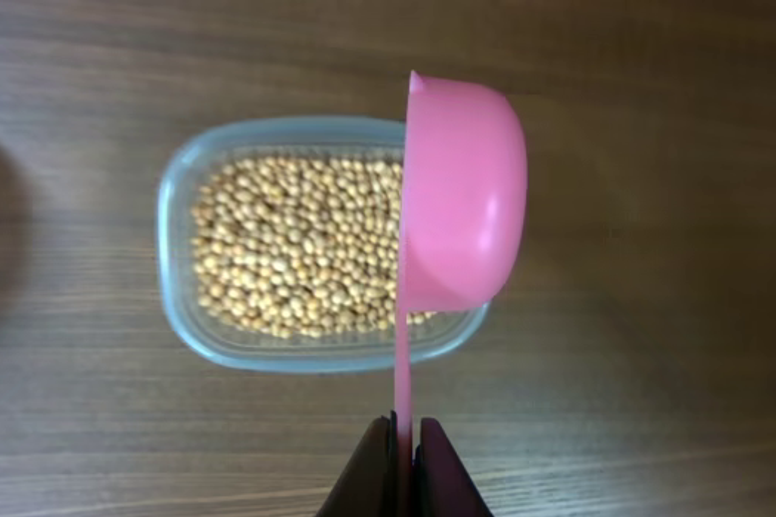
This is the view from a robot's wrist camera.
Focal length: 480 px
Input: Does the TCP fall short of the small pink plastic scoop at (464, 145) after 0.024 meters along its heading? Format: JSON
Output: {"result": true}
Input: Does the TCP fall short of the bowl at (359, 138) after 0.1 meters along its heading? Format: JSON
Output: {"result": true}
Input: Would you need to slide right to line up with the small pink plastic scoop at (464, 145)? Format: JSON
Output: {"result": true}
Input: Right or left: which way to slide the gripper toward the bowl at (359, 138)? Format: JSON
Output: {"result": "left"}
